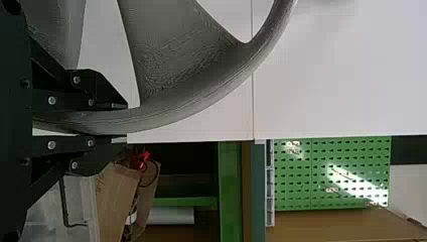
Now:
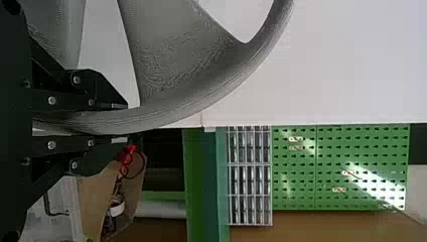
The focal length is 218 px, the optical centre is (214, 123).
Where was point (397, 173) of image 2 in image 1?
[381, 173]
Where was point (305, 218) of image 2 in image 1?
[303, 217]
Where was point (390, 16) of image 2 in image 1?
[410, 47]
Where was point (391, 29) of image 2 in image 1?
[411, 58]
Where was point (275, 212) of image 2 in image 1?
[277, 212]
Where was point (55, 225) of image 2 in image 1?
[72, 236]
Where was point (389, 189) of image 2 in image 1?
[374, 187]
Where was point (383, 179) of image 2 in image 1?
[369, 179]
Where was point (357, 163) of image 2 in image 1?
[346, 165]
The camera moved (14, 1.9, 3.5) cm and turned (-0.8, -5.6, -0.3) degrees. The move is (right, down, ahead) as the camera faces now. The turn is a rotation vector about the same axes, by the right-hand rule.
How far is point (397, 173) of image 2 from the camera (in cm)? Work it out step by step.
In image 1: (381, 173)
Lens distortion: small
With the camera's turn undone = (381, 173) rotated by (0.8, 5.6, 0.3) degrees = (417, 175)
Parallax in x = 417 - 397 = 20 px
Pixels from centre = 417 - 214 = 203 px
Depth = (focal length × move right - pixels from centre × move ahead) / parallax = (218 × 14 - 203 × 3.5) / 20 = (3052 - 710.5) / 20 = 2341.5 / 20 = 117.1 cm
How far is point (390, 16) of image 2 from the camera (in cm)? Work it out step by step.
In image 1: (410, 47)
Lens distortion: small
With the camera's turn undone = (410, 47) rotated by (0.8, 5.6, 0.3) degrees = (454, 37)
Parallax in x = 454 - 390 = 64 px
Pixels from centre = 454 - 214 = 240 px
Depth = (focal length × move right - pixels from centre × move ahead) / parallax = (218 × 14 - 240 × 3.5) / 64 = (3052 - 840) / 64 = 2212 / 64 = 34.6 cm
